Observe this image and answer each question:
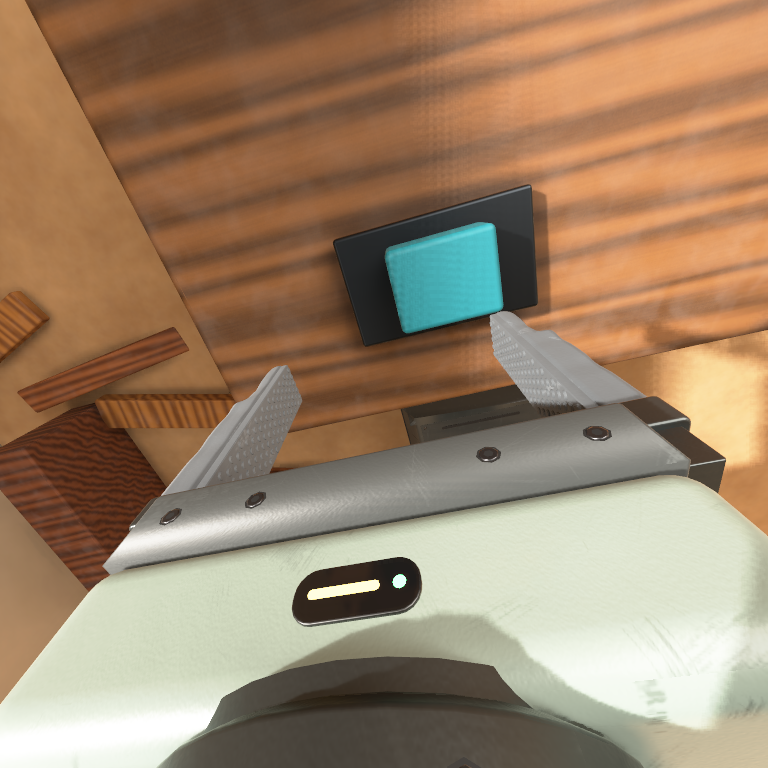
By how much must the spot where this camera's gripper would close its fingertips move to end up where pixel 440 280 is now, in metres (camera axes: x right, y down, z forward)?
(0.048, -0.082, 0.123)

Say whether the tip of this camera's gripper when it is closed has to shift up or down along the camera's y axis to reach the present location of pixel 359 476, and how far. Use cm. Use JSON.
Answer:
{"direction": "down", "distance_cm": 3.3}

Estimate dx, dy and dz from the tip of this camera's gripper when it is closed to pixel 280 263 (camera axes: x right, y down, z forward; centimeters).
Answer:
(-11.9, -12.1, 19.0)

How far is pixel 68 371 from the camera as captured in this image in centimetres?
123.7

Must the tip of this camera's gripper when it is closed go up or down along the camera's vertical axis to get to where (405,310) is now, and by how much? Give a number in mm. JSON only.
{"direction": "up", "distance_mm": 57}

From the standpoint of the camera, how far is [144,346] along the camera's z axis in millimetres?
1232

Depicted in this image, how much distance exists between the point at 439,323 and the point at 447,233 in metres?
0.080

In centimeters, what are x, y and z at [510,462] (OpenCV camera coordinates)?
(2.4, 1.5, 6.4)

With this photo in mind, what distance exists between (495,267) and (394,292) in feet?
0.306

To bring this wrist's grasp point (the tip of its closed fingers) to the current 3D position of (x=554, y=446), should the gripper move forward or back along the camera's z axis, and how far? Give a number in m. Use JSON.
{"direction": "back", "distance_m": 0.121}

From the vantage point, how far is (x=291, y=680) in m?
0.037

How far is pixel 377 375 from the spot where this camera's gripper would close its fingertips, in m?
0.251

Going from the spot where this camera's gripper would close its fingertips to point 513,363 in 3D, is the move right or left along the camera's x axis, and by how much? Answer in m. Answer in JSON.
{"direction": "right", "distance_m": 0.053}

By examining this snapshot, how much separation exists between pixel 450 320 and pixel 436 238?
75 mm

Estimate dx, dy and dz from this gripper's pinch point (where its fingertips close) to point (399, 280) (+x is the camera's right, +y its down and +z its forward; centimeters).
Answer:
(1.1, -8.2, 12.4)

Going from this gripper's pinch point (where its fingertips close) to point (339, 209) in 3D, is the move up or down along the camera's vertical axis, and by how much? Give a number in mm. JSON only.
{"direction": "up", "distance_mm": 169}

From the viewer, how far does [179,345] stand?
124.5 cm

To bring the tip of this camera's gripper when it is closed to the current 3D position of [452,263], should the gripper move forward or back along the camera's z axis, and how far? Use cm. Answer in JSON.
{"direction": "forward", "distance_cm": 11.6}

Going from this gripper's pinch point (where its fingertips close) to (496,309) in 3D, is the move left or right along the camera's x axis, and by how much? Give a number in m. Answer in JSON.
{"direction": "right", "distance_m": 0.104}

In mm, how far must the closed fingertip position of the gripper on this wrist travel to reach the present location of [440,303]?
155
